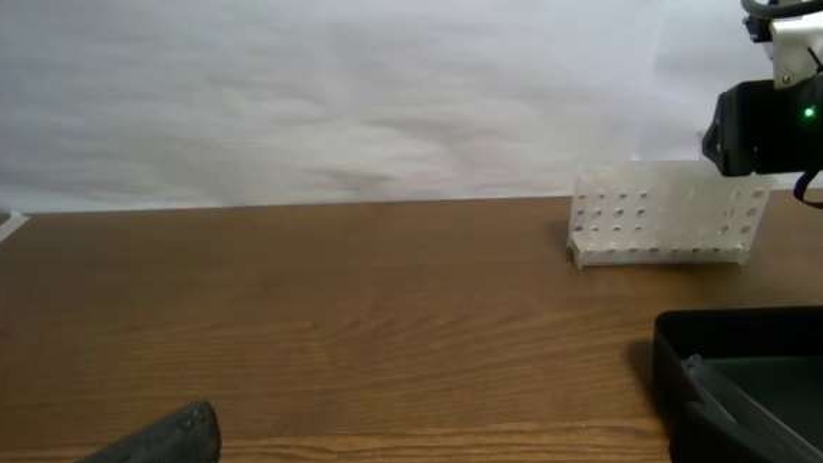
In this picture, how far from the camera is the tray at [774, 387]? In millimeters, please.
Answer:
334 millimeters
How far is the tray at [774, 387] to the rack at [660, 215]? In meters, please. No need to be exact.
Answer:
0.19 meters
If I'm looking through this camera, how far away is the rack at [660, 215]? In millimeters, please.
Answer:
459 millimeters
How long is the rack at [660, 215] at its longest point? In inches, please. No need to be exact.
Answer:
7 inches
